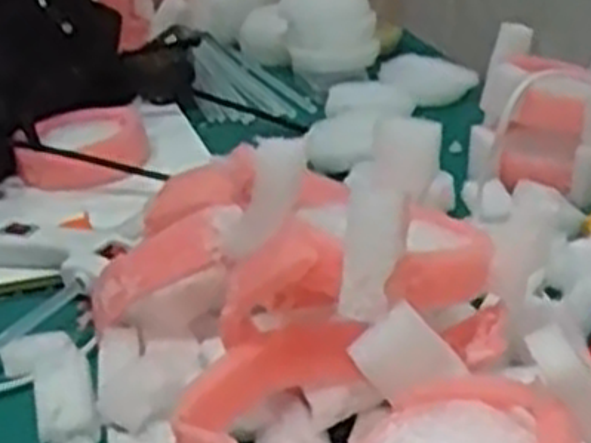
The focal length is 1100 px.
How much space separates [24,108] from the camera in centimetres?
85.8

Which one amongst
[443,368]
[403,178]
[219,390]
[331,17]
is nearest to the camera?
[443,368]

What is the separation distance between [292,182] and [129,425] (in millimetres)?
145

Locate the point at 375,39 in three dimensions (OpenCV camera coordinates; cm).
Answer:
(7.3, -16.7, 101.7)

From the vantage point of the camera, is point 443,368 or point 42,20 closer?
point 443,368

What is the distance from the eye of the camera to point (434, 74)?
1000mm

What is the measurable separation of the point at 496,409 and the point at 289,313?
0.582 feet

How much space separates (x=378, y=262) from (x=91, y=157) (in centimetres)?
43.7

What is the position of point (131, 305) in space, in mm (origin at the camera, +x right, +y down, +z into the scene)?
(-91, 46, 604)

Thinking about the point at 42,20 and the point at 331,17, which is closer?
the point at 42,20

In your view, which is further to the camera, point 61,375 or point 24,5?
point 24,5

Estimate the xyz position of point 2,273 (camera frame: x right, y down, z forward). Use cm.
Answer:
(-19.3, 3.4, 72.1)

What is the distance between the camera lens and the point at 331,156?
2.735ft

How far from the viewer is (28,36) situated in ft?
2.816

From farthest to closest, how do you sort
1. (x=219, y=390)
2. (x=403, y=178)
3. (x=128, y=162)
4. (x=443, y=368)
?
(x=128, y=162) → (x=403, y=178) → (x=219, y=390) → (x=443, y=368)

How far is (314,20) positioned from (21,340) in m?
0.478

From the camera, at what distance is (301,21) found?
1.000 m

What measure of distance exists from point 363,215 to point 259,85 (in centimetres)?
62.0

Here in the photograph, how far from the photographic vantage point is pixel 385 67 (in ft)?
3.291

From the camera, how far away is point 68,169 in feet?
2.783

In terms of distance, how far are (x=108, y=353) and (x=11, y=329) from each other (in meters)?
0.088

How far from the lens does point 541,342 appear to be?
0.416 meters

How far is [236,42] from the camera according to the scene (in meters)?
1.104
